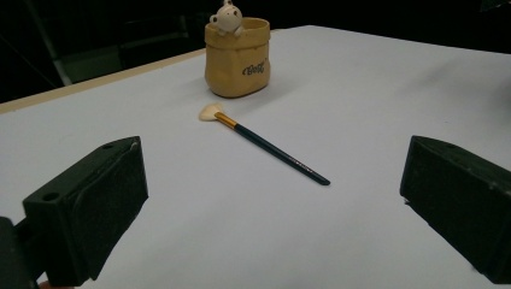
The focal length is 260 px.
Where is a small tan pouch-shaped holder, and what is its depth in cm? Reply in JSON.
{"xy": [239, 69], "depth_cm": 30.0}
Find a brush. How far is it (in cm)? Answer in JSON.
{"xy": [211, 113], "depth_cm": 28.3}
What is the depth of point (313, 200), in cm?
18.6
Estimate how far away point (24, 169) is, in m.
0.22
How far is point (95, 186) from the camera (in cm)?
6.2
